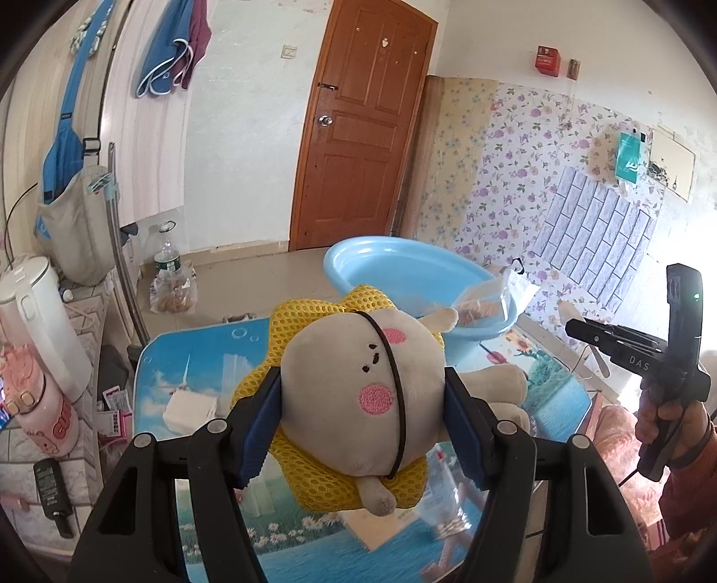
**Nearer to camera: pixel (x=224, y=278), or pixel (x=415, y=185)?**
Pixel (x=224, y=278), I think.

**Estimate depth: pixel (x=169, y=206).**
About 74.5 cm from the camera.

**Tell me which of pixel (x=573, y=296) and the beige plush toy at pixel (x=359, y=395) is more distant from the lens.**
Probably pixel (x=573, y=296).

